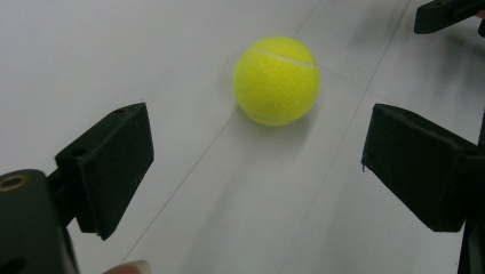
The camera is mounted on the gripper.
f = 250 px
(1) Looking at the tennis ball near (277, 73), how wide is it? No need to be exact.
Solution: approximately 6cm
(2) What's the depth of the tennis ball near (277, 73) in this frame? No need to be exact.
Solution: approximately 16cm
